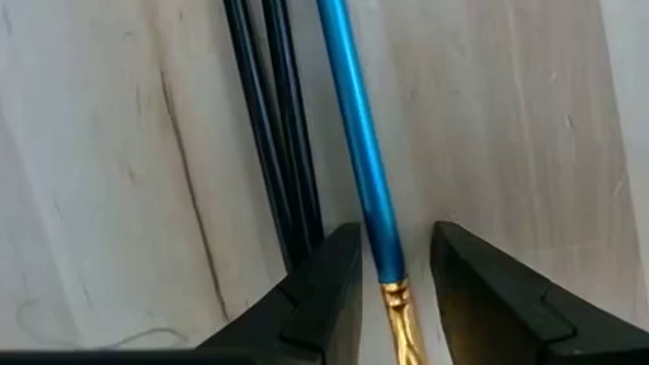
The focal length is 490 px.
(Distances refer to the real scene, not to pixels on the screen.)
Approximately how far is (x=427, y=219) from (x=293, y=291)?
4.1 cm

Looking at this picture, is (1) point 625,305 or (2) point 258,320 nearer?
(2) point 258,320

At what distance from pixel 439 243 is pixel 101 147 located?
3.26 inches

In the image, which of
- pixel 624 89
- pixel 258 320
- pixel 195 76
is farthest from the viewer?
pixel 195 76

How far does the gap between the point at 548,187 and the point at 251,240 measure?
0.069 meters

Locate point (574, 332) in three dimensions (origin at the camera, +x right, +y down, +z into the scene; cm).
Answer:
(3.1, 1.9, 6.0)

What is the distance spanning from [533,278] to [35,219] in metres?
0.118

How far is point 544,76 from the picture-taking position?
95 millimetres

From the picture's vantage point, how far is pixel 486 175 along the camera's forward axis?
10.1 cm

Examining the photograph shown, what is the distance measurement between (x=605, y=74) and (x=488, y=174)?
3.0 centimetres

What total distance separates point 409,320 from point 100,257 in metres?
0.079

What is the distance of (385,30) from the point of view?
3.91 inches

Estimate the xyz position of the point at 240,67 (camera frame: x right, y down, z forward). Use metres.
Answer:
(-0.018, -0.024, 0.105)

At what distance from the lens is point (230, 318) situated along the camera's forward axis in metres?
0.126

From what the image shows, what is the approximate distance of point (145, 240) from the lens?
12.5 cm

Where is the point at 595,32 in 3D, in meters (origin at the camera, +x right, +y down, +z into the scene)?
(0.053, -0.030, 0.092)

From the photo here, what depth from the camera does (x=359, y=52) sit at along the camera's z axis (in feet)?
0.328

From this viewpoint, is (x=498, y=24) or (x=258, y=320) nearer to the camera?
(x=258, y=320)

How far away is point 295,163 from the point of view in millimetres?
106

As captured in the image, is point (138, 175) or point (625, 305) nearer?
point (625, 305)

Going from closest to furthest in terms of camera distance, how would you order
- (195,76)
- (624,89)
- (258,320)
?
(258,320), (624,89), (195,76)

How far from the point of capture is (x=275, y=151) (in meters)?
0.106

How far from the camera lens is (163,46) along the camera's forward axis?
0.375ft
